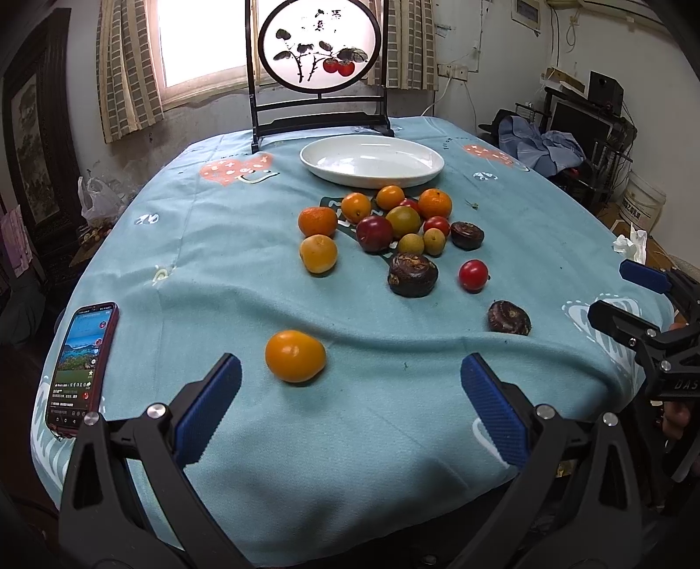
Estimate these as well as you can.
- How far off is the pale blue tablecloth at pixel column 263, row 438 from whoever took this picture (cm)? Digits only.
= 14.0
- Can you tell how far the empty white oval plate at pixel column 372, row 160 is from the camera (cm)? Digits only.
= 48.6
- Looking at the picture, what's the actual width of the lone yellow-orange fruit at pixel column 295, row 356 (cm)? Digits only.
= 4.2
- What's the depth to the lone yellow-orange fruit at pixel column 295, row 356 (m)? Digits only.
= 0.166
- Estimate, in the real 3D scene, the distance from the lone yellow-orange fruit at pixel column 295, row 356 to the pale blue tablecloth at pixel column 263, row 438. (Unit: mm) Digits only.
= 60
